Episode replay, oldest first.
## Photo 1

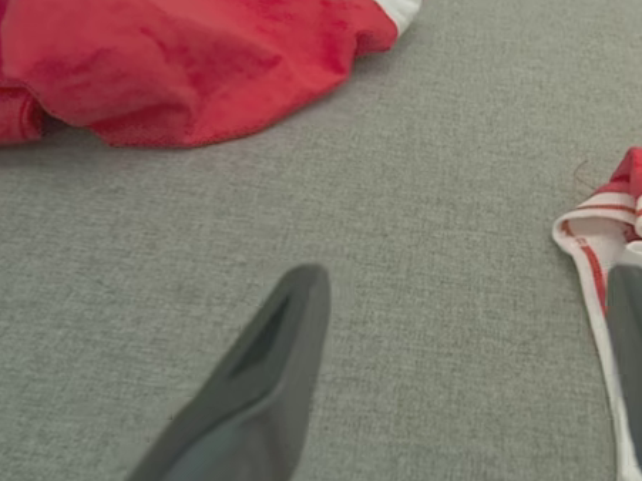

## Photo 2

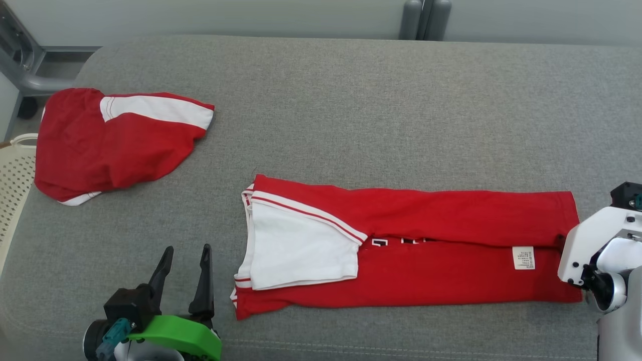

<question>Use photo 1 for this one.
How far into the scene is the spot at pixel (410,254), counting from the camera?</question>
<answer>22.0 cm</answer>
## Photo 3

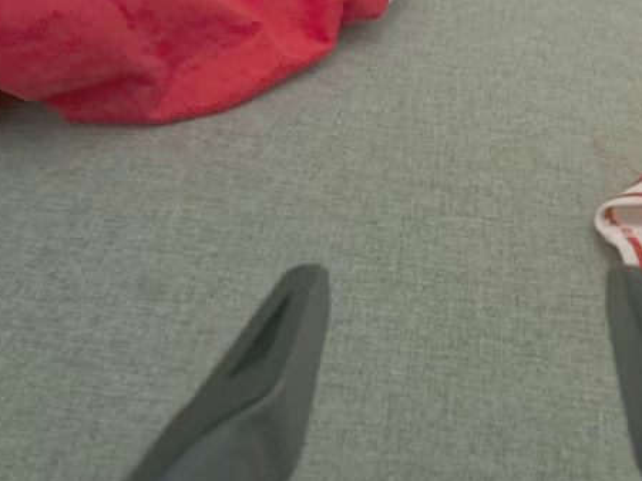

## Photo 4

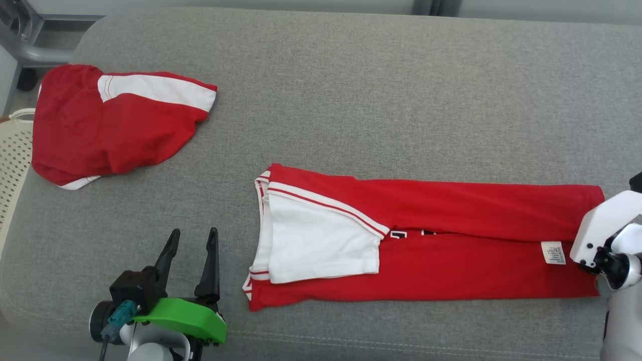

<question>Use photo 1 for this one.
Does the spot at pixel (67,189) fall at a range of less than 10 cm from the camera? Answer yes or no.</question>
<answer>No</answer>
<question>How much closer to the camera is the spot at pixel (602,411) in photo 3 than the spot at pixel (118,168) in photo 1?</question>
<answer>8.7 cm</answer>
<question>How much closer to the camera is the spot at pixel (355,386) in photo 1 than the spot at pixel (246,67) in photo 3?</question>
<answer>5.6 cm</answer>
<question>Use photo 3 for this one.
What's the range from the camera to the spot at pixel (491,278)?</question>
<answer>19.0 cm</answer>
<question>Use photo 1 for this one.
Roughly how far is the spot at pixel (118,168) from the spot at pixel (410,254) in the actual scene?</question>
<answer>10.5 cm</answer>
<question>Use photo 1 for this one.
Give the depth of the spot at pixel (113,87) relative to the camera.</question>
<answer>22.8 cm</answer>
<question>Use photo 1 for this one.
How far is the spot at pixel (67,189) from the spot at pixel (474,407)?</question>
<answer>14.9 cm</answer>
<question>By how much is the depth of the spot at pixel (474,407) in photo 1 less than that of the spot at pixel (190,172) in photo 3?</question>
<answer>3.7 cm</answer>
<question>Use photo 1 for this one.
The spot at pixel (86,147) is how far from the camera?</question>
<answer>25.9 cm</answer>
